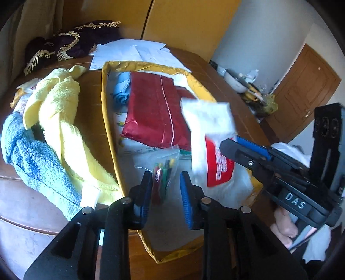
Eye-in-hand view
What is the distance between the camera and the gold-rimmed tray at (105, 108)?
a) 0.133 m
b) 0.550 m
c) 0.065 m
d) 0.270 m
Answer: a)
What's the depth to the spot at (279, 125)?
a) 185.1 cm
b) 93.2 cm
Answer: a)
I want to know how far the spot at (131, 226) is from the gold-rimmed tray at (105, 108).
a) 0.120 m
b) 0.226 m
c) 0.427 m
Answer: a)
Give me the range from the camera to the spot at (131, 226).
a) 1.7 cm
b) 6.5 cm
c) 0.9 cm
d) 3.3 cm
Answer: b)
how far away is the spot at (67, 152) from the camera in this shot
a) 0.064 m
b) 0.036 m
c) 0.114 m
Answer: c)
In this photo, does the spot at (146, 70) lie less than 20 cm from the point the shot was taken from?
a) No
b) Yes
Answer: a)
